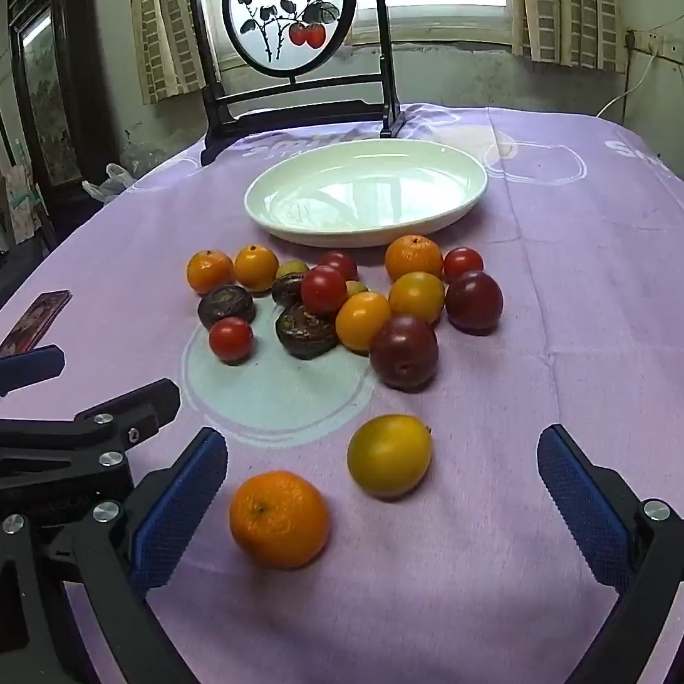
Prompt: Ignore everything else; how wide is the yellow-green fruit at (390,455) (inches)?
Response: 1.5 inches

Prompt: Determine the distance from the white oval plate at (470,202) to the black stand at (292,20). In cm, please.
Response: 47.8 centimeters

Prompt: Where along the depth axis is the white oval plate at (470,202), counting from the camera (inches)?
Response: 12.7 inches

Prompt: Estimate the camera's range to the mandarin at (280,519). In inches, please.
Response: 5.5 inches

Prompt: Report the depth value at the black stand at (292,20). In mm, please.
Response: 480 millimeters

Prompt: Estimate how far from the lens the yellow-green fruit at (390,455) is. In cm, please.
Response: 16.3 centimeters

